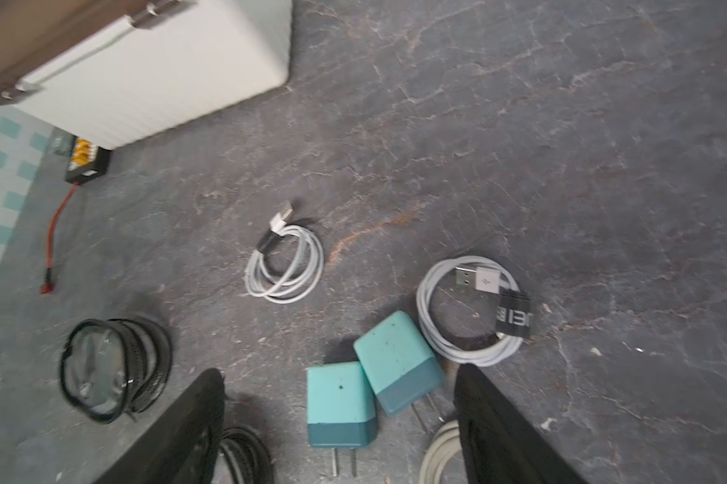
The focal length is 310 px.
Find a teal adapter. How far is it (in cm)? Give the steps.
Location: (396, 358)
Opposite edges: (368, 380), (426, 343)
Size in pixels = √((426 - 368)² + (380 - 343)²) = 69 px
True size ≈ 4.3 cm
Depth = focal length × true size / size in pixels = 310 × 4.3 / 69 = 19.3 cm
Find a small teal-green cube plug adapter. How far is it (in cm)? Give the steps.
Location: (341, 408)
Opposite edges: (307, 421), (376, 416)
Size in pixels = √((376 - 307)² + (421 - 416)²) = 69 px
True size ≈ 4.6 cm
Depth = focal length × true size / size in pixels = 310 × 4.6 / 69 = 20.7 cm
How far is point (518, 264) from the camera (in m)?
0.21
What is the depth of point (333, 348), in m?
0.24
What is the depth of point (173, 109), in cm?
37.5
